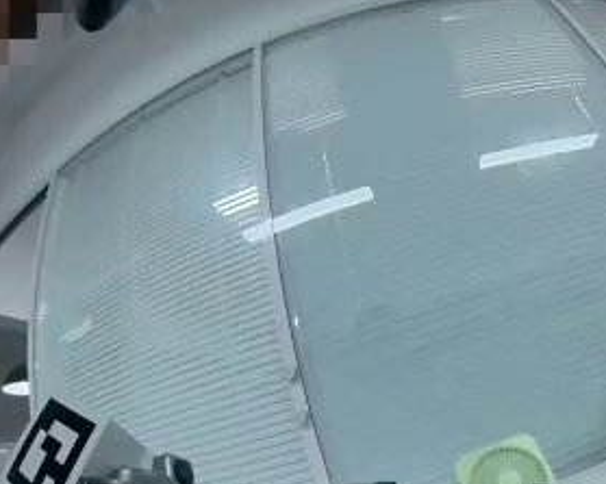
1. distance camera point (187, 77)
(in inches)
51.9 inches
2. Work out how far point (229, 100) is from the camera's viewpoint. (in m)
1.140 meters
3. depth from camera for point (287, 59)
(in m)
1.130 meters
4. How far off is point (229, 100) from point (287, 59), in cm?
22.7 centimeters
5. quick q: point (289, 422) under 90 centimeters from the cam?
yes
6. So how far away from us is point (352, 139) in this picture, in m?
0.864 meters
